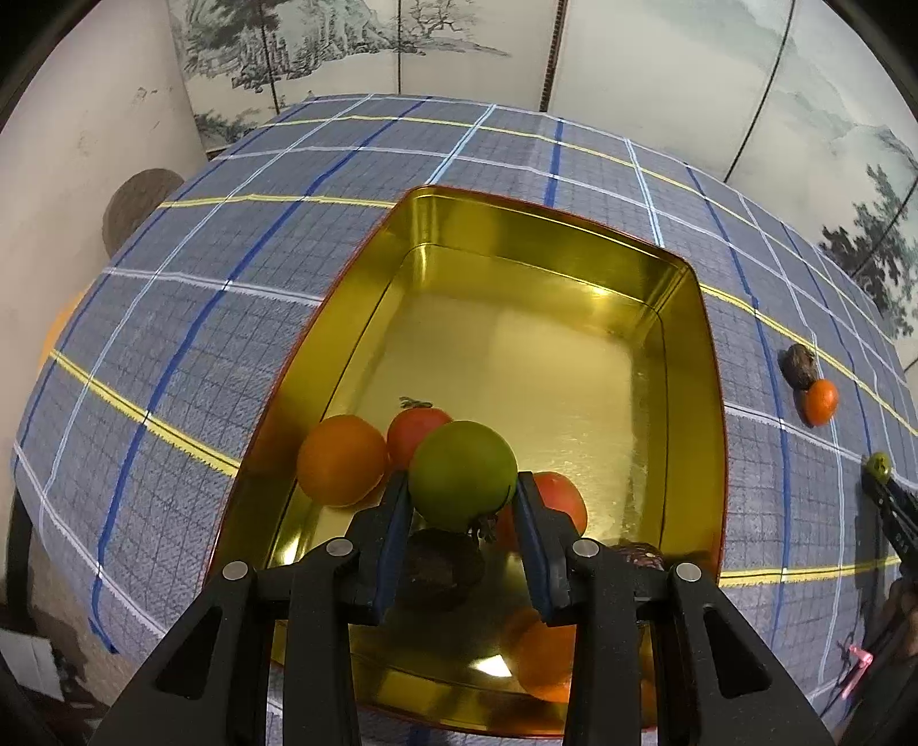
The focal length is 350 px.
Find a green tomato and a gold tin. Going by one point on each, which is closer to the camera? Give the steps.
Green tomato: at (459, 471), depth: about 10.0 cm
Gold tin: at (540, 229), depth: about 18.8 cm
Comparison: 10.0 < 18.8
Answer: green tomato
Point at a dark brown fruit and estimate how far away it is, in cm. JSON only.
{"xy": [439, 568], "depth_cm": 11.4}
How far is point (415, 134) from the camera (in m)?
0.32
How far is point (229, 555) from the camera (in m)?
0.09
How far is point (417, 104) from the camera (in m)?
0.39
